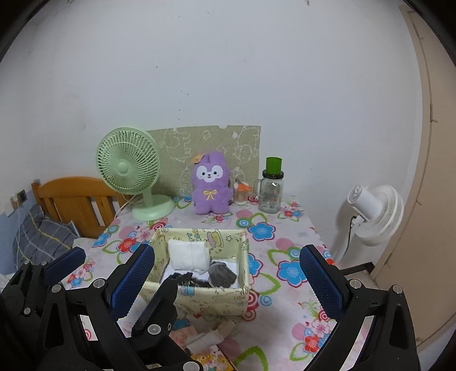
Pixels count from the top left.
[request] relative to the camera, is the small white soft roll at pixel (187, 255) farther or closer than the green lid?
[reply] closer
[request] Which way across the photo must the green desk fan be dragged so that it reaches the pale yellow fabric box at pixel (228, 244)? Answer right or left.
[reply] right
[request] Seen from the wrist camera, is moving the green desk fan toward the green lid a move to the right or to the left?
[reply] right
